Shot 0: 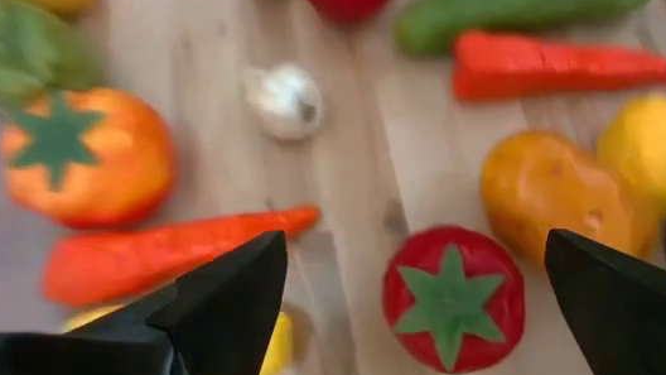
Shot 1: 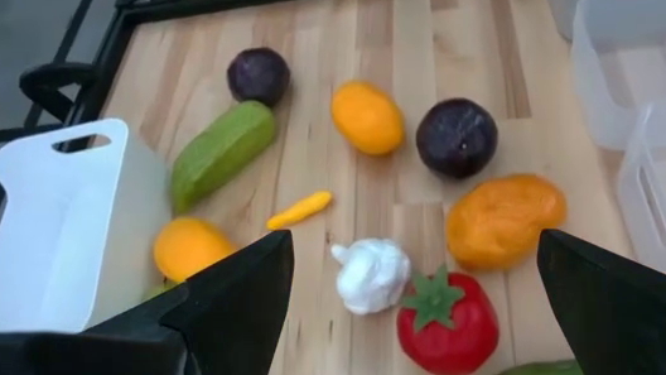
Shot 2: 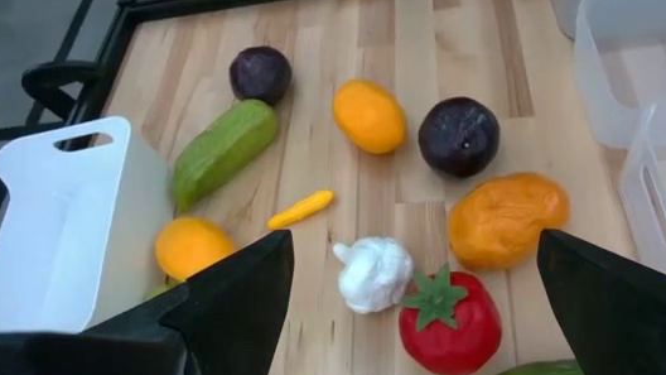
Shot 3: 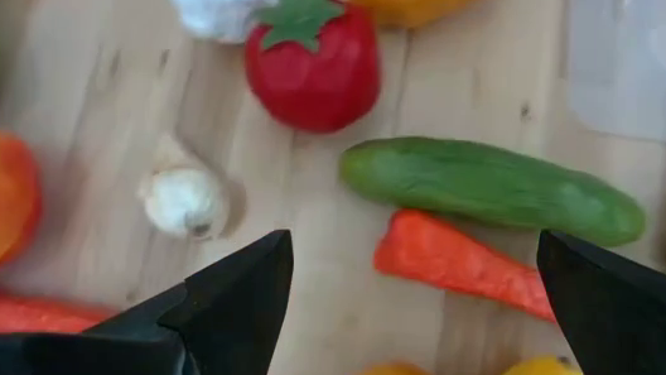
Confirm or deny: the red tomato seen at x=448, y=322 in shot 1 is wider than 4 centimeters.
Yes.

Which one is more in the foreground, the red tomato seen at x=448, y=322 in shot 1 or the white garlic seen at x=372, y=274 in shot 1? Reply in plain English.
The red tomato is closer.

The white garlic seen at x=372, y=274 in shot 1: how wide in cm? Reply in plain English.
Maybe 5.8 centimeters.

